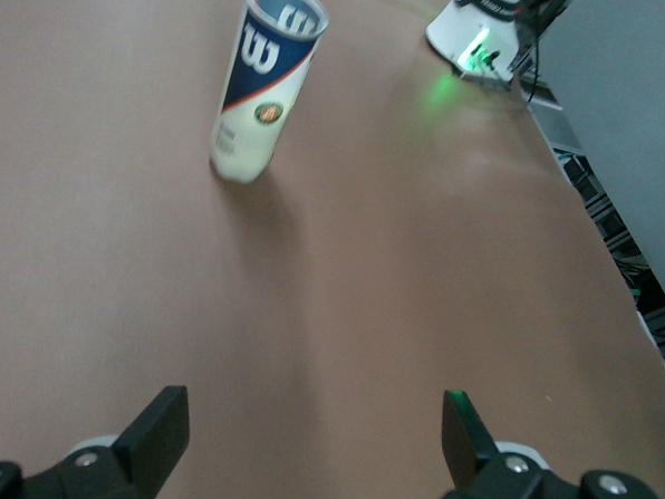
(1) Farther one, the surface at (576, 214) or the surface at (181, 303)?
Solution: The surface at (576, 214)
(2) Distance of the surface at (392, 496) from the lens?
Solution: About 40.8 centimetres
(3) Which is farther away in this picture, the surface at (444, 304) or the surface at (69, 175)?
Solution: The surface at (444, 304)
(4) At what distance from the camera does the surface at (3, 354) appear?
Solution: About 34.9 centimetres
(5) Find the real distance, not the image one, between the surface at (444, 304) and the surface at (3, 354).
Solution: About 45.8 centimetres
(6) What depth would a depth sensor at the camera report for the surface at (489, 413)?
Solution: About 49.7 centimetres
